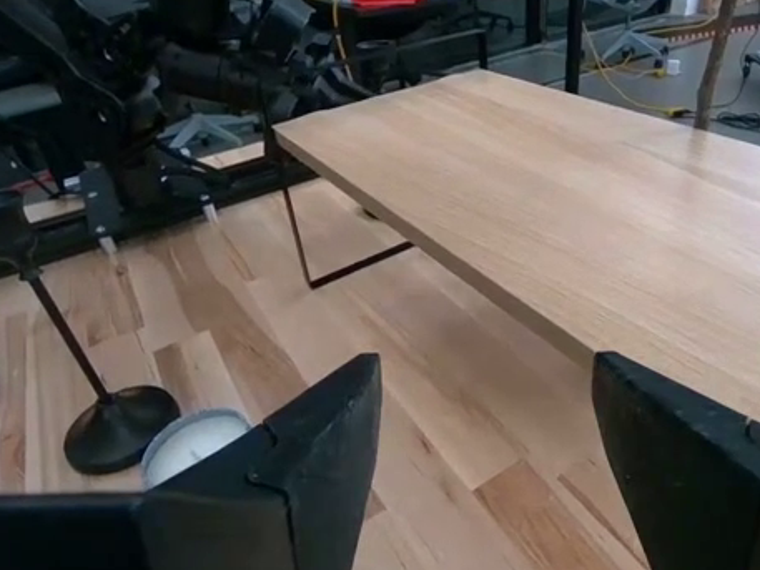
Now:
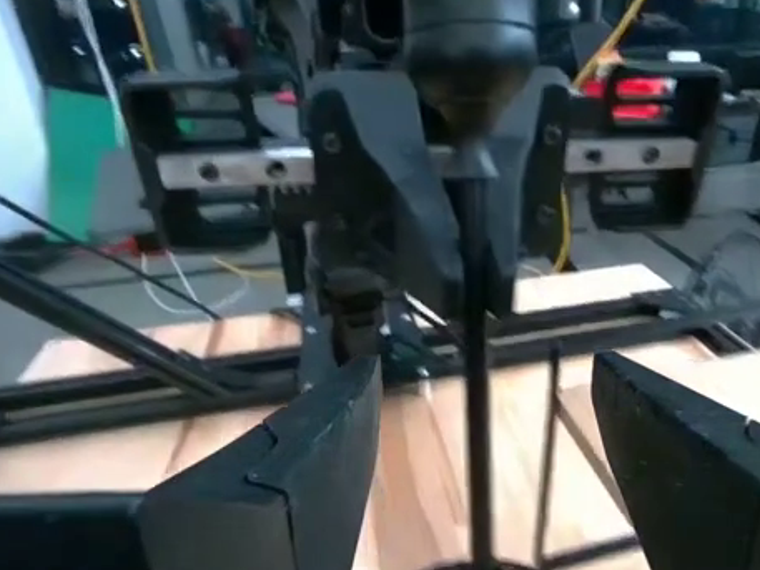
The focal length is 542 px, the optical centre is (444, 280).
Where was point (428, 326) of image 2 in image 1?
[208, 172]
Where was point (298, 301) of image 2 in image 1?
[75, 181]
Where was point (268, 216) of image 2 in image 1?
moved
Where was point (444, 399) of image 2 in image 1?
[231, 218]
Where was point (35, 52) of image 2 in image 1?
out of view
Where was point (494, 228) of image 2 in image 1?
moved
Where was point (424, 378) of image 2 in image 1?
[207, 203]
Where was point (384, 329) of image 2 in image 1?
[163, 172]
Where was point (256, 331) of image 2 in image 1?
[38, 212]
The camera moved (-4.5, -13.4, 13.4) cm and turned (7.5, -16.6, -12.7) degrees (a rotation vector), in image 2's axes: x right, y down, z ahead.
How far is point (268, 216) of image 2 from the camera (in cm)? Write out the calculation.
Same point in image 1: it moved, so can't triangulate
Estimated depth ≈ 18.6 cm
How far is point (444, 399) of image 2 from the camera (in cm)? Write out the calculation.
Same point in image 1: (231, 218)
Lens distortion: small
Corrected for the turn = (231, 218) rotated by (-7.5, 16.6, 12.7) degrees = (408, 265)
Parallax in y = 265 − 399 = -134 px
Pixels from centre = 265 − 280 = -15 px
Depth = (focal length × move down − pixels from centre × move ahead) / parallax = (542 × (-13.4) − (-15) × 13.4) / (-134) = (-7262.8 − (-201)) / (-134) = -7061.8 / (-134) = 52.7 cm
